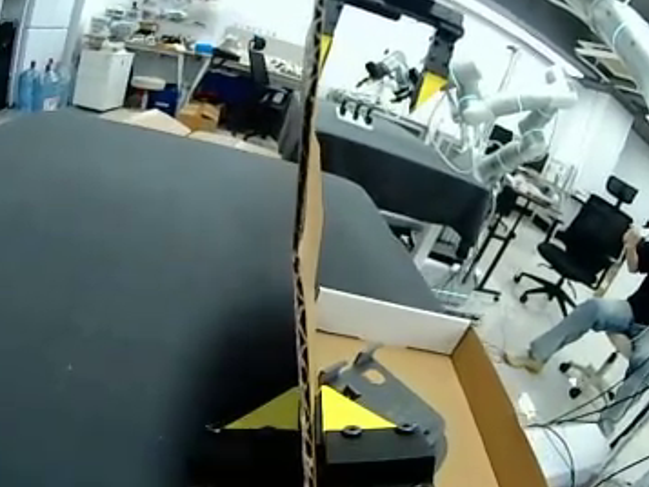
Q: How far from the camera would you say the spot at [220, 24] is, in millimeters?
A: 4052mm.
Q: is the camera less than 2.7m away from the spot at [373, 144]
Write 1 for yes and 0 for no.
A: 1
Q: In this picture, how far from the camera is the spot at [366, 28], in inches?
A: 166in.
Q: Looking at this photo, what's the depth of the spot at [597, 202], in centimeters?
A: 263cm.
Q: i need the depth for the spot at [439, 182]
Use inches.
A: 51in.
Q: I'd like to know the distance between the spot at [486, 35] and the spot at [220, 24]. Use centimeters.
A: 351cm.
